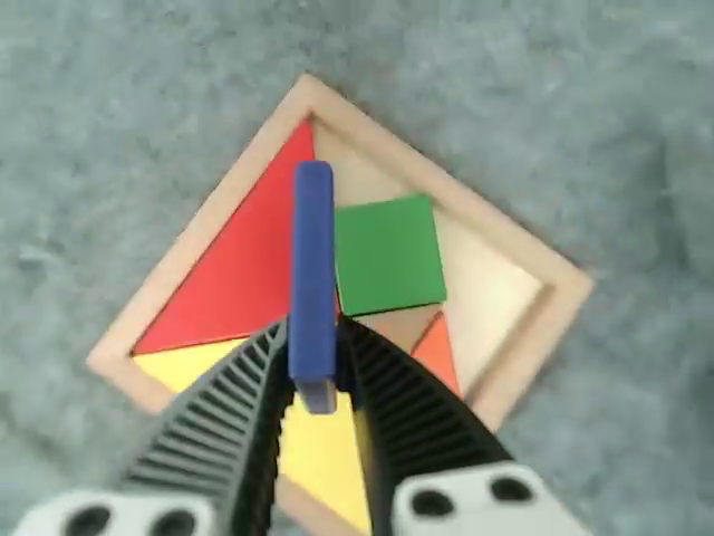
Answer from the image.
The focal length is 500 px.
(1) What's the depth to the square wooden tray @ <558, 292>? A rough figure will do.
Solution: around 168 millimetres
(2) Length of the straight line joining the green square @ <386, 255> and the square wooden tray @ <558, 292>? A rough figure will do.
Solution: around 58 millimetres
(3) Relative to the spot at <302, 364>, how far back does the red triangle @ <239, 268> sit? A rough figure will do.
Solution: around 67 millimetres
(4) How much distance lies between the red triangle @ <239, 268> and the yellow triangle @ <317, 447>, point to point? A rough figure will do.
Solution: around 63 millimetres
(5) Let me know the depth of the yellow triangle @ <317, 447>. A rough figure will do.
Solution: around 163 millimetres
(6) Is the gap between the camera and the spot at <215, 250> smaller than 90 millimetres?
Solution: no
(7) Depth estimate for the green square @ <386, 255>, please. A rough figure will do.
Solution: around 168 millimetres
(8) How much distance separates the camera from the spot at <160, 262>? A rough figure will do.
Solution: around 167 millimetres
